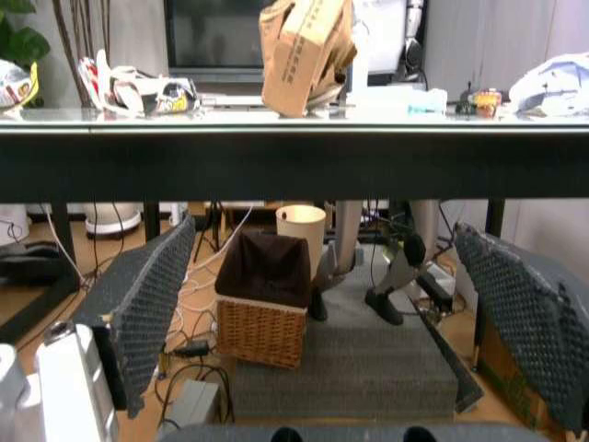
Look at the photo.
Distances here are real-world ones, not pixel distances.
distance from the spot at (145,193) to the spot at (256,251): 44.0 in.
closest to lens, the spot at (561,157) or the spot at (566,71): The spot at (561,157).
the spot at (561,157) → the spot at (129,315) length: 11.8 in.
